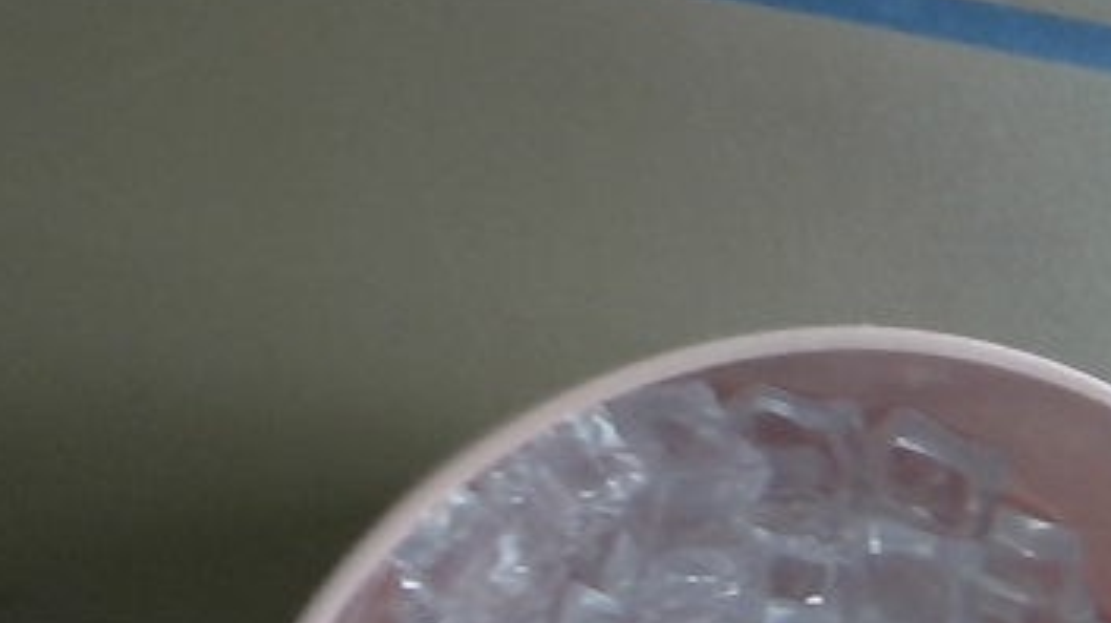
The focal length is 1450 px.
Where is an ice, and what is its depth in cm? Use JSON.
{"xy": [933, 476], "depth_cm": 27.3}
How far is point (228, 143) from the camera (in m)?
0.307
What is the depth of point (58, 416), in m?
0.304
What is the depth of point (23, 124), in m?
0.304
